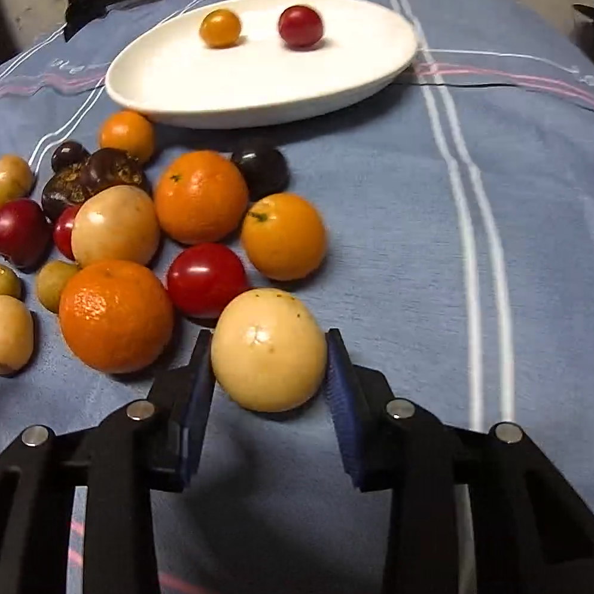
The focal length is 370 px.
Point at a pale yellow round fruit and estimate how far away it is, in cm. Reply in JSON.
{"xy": [270, 357], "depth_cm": 10.1}
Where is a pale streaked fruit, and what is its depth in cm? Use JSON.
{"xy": [0, 332], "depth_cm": 13.0}
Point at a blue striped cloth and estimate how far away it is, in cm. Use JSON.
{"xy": [545, 244], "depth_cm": 14.1}
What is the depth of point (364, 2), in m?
0.291
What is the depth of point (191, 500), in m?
0.103
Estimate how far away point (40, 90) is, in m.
0.335
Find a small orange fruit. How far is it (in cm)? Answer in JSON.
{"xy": [220, 27], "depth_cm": 29.4}
